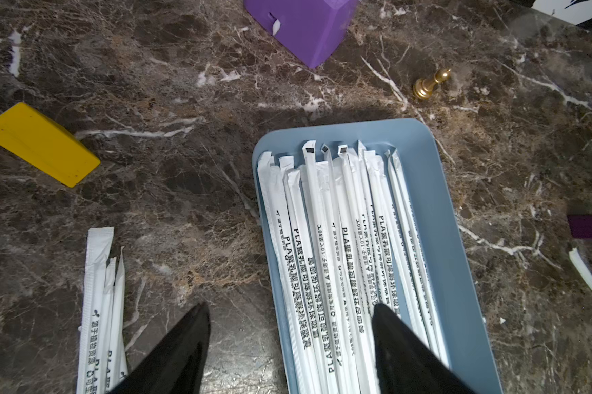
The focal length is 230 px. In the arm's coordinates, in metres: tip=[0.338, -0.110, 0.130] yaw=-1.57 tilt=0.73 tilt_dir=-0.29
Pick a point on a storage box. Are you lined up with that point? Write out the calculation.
Storage box: at (434, 205)
Spot straight below the gripper: (253, 274)
Gap right in the picture ≈ 0.181 m
Gap up in the picture ≈ 0.060 m
Picture right, in the arm's axes = (cos(yaw), sin(yaw)) = (cos(-1.57), sin(-1.57)) = (0.001, -1.000)
Picture up, in the arm's axes = (-sin(yaw), cos(yaw)) = (1.000, 0.001)
Move = gap right × picture right + gap up × picture up = 0.181 × (0.001, -1.000) + 0.060 × (1.000, 0.001) = (0.060, -0.181) m
New position = tip + move = (0.338, -0.110) + (0.060, -0.181) = (0.398, -0.291) m
Length of the move = √(0.060² + (-0.181)²) = 0.191 m
Lined up (within 0.02 m)? 0.191 ≥ 0.02, so no
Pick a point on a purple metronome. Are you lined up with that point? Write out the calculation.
Purple metronome: at (303, 19)
Spot straight below the gripper: (253, 274)
Gap right in the picture ≈ 0.036 m
Gap up in the picture ≈ 0.220 m
Picture right, in the arm's axes = (cos(yaw), sin(yaw)) = (cos(-1.57), sin(-1.57)) = (0.001, -1.000)
Picture up, in the arm's axes = (-sin(yaw), cos(yaw)) = (1.000, 0.001)
Move = gap right × picture right + gap up × picture up = 0.036 × (0.001, -1.000) + 0.220 × (1.000, 0.001) = (0.220, -0.036) m
New position = tip + move = (0.338, -0.110) + (0.220, -0.036) = (0.558, -0.146) m
Length of the move = √(0.220² + (-0.036)²) = 0.223 m
Lined up (within 0.02 m)? 0.223 ≥ 0.02, so no
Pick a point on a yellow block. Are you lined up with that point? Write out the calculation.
Yellow block: at (39, 147)
Spot straight below the gripper: (253, 274)
Gap right in the picture ≈ -0.158 m
Gap up in the picture ≈ 0.089 m
Picture right, in the arm's axes = (cos(yaw), sin(yaw)) = (cos(-1.57), sin(-1.57)) = (0.001, -1.000)
Picture up, in the arm's axes = (-sin(yaw), cos(yaw)) = (1.000, 0.001)
Move = gap right × picture right + gap up × picture up = -0.158 × (0.001, -1.000) + 0.089 × (1.000, 0.001) = (0.089, 0.158) m
New position = tip + move = (0.338, -0.110) + (0.089, 0.158) = (0.427, 0.048) m
Length of the move = √(0.089² + 0.158²) = 0.181 m
Lined up (within 0.02 m)? 0.181 ≥ 0.02, so no
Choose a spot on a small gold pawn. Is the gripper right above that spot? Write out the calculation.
Small gold pawn: at (431, 83)
Spot straight below the gripper: (253, 274)
Gap right in the picture ≈ 0.204 m
Gap up in the picture ≈ 0.200 m
Picture right, in the arm's axes = (cos(yaw), sin(yaw)) = (cos(-1.57), sin(-1.57)) = (0.001, -1.000)
Picture up, in the arm's axes = (-sin(yaw), cos(yaw)) = (1.000, 0.001)
Move = gap right × picture right + gap up × picture up = 0.204 × (0.001, -1.000) + 0.200 × (1.000, 0.001) = (0.200, -0.204) m
New position = tip + move = (0.338, -0.110) + (0.200, -0.204) = (0.538, -0.314) m
Length of the move = √(0.200² + (-0.204)²) = 0.286 m
Lined up (within 0.02 m)? 0.286 ≥ 0.02, so no
